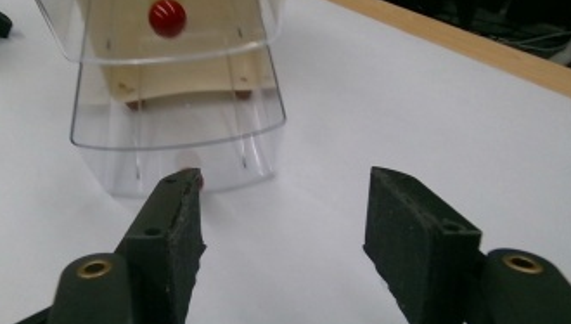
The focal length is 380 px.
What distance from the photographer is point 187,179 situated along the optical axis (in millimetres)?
97

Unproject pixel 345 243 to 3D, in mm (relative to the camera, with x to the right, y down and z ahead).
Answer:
(36, 51, 236)

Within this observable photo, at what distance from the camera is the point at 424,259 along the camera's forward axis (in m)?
0.076

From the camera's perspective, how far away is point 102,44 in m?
0.192

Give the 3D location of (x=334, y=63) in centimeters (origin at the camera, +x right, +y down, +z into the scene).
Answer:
(4.9, -9.9, 38.7)

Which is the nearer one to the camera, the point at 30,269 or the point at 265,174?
the point at 30,269

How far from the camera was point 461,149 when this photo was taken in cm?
30.4

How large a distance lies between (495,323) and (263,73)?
0.283 metres

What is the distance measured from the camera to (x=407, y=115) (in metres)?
0.333

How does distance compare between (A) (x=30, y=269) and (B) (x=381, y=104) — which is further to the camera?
(B) (x=381, y=104)

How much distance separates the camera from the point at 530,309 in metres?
0.059

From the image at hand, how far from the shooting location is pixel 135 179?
0.236 meters

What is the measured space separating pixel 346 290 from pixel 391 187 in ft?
0.458

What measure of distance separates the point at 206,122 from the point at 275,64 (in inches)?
4.36

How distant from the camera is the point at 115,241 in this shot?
224 millimetres

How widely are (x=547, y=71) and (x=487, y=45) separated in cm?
8.9

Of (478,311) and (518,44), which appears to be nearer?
(478,311)

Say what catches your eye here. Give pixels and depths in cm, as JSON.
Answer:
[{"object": "drawers", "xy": [179, 82], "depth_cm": 31.9}]
